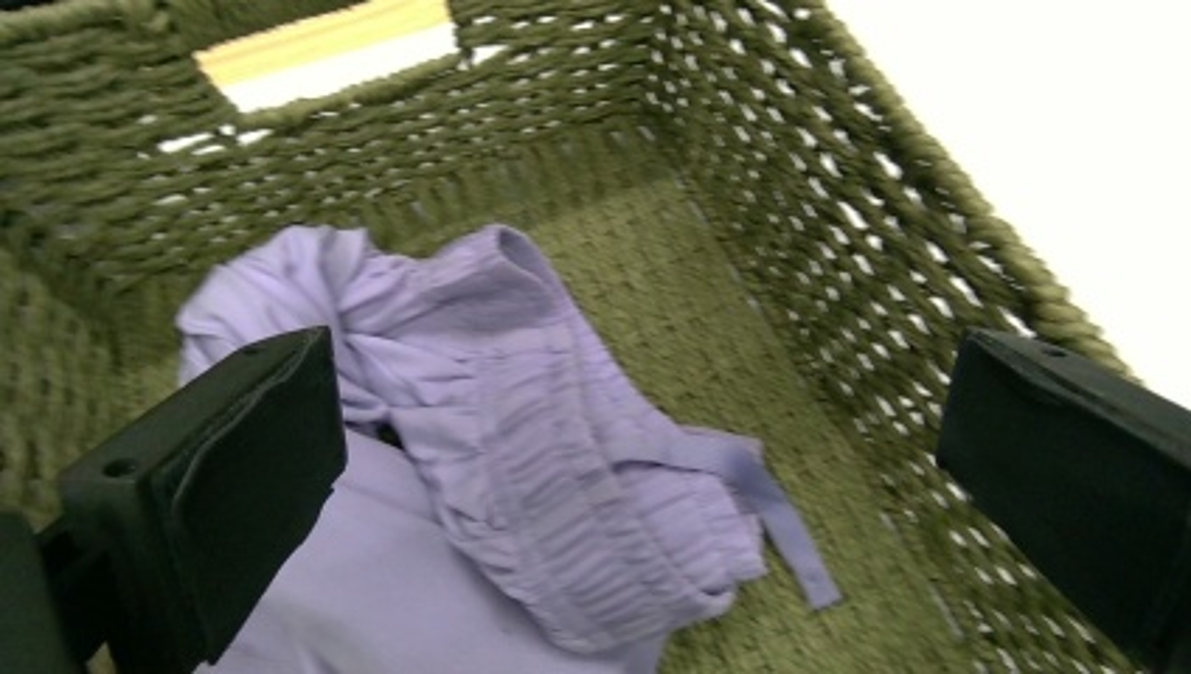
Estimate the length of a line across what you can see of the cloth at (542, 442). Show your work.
Physical size ≈ 18.8 cm
Endpoints: (266, 244), (737, 581)
Apparent size = √((737 - 266)² + (581 - 244)²) = 579 px
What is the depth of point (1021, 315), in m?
0.140
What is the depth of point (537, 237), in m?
0.269
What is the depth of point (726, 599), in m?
0.176
